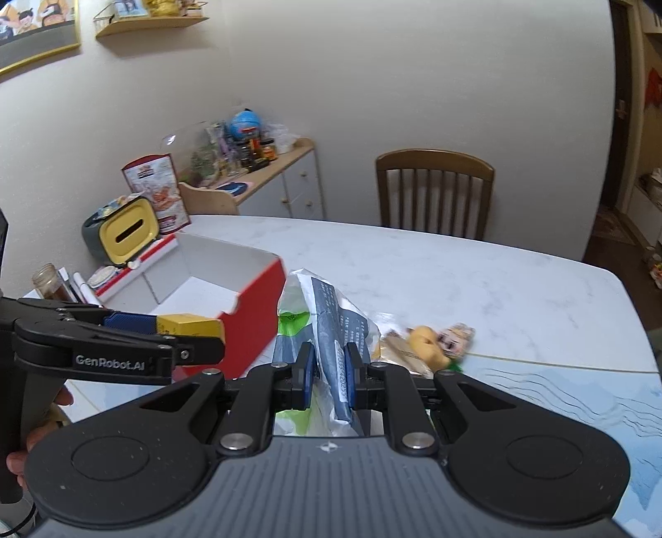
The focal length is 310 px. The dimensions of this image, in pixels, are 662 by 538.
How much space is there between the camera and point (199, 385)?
0.08 meters

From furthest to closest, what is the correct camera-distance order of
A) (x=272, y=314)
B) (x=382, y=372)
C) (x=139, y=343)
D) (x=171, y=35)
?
(x=171, y=35) → (x=272, y=314) → (x=139, y=343) → (x=382, y=372)

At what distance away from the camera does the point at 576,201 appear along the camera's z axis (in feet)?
3.13

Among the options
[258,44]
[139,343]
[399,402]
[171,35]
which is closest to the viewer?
[399,402]

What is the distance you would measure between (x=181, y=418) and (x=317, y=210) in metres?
1.36

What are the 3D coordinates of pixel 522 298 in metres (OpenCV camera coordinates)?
(0.326, 0.037, 0.447)

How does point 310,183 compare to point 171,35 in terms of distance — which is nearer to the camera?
point 171,35

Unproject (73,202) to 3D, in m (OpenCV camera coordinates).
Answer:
(-0.715, -0.205, 0.630)

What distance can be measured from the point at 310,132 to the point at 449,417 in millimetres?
1337

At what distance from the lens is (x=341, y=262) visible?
58.8cm

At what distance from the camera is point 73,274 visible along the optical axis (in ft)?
2.17

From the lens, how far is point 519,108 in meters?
0.86

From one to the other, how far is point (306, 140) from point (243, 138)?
0.27 m

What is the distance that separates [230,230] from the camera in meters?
0.76

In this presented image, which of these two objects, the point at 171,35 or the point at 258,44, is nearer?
the point at 171,35

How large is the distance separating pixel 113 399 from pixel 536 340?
0.66m

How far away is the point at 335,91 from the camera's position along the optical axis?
108.0cm

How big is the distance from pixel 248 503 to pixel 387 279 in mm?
507

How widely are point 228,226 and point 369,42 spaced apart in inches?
33.91

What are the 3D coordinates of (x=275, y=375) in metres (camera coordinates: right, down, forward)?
(-0.017, 0.031, 0.093)

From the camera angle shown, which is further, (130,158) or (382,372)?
(130,158)

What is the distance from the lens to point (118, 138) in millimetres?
725

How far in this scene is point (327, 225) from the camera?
2.322ft
